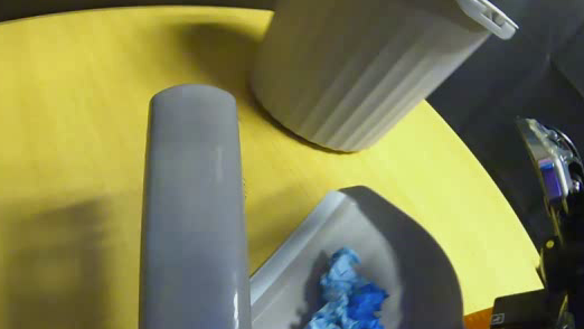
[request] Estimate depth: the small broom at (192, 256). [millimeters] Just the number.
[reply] 99
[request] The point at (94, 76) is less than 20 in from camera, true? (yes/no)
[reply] Yes.
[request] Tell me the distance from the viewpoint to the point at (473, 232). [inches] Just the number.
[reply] 16.5
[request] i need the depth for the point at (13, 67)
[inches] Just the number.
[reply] 11.4
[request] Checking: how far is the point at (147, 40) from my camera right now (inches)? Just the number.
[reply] 15.2
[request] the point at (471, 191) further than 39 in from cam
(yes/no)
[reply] No.
